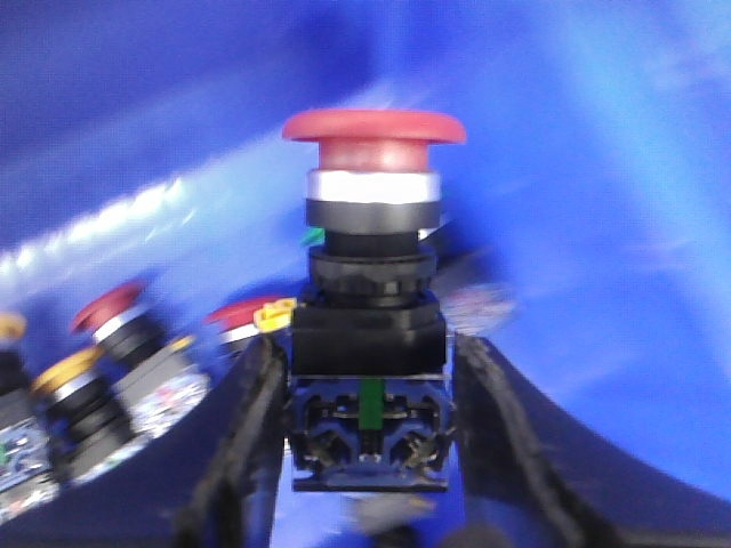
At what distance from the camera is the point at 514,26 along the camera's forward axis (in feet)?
0.61

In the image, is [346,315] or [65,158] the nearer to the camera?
[346,315]

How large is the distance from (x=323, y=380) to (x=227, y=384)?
0.02 meters

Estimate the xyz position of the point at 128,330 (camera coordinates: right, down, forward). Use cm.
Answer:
(-12.2, 4.2, 28.9)

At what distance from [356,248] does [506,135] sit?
11.9 centimetres

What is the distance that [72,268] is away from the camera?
1.033 ft

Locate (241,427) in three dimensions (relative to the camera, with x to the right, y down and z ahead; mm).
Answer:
(-18, 26, 81)

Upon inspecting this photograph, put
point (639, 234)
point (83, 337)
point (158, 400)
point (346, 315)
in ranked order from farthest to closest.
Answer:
point (83, 337) → point (158, 400) → point (639, 234) → point (346, 315)

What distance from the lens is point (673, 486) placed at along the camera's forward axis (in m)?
0.07

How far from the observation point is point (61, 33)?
0.803 ft

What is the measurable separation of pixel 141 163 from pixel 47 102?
0.06m

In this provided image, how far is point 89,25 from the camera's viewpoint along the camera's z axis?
24.9 centimetres

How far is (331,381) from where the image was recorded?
112mm

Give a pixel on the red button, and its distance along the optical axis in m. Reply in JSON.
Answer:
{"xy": [371, 228], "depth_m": 0.107}

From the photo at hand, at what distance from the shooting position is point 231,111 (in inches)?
13.46

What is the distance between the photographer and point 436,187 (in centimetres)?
11.5

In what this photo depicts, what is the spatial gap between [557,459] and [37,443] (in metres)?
0.25

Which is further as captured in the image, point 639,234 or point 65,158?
point 65,158
